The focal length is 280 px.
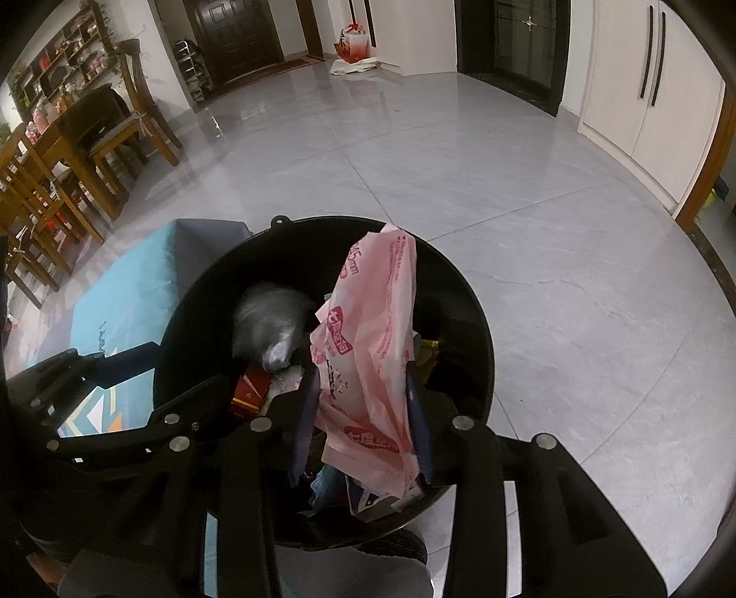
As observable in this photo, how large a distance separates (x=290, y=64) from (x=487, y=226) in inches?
132.03

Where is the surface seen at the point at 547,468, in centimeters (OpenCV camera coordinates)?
(5.0, 4.6, 5.5)

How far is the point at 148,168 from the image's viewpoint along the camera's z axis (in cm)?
136.8

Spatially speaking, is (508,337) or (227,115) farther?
(227,115)

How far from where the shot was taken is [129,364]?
11.4cm

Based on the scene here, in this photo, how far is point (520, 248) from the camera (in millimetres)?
596

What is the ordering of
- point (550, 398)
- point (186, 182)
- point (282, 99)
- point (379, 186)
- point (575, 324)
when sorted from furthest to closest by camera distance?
point (282, 99) > point (186, 182) > point (379, 186) > point (575, 324) > point (550, 398)

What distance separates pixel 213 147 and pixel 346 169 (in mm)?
946

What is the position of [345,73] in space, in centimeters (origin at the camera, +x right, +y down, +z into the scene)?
(-15.1, -171.9, 166.5)

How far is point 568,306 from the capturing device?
0.495m

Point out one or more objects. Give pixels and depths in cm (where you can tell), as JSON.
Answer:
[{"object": "table", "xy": [69, 152]}, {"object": "pink printed plastic bag", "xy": [372, 331], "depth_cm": 12.7}]

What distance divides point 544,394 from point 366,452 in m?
0.454

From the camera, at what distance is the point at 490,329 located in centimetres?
50.1

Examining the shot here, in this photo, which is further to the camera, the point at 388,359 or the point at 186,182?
the point at 186,182

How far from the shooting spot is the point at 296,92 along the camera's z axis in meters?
1.523

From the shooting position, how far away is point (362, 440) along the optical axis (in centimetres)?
11.5

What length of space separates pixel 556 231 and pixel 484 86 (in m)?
1.321

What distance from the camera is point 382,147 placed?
90.5cm
